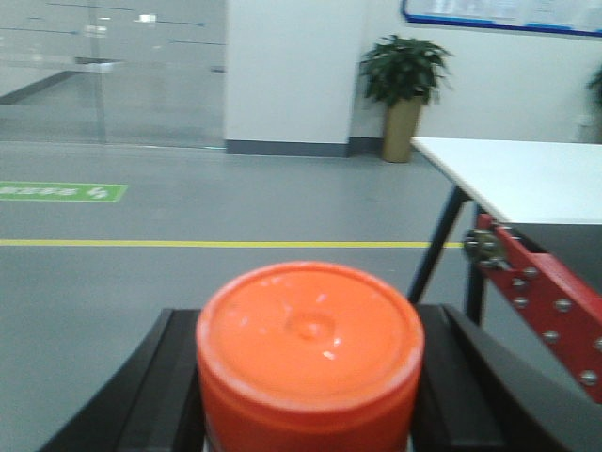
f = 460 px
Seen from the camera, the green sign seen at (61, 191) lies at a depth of 270 cm.
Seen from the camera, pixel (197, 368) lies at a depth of 9 cm.
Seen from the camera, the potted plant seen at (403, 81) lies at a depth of 356 cm.
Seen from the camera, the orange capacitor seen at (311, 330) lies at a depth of 9 cm.
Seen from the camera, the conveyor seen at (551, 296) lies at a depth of 67 cm.
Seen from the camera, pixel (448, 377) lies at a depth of 9 cm.
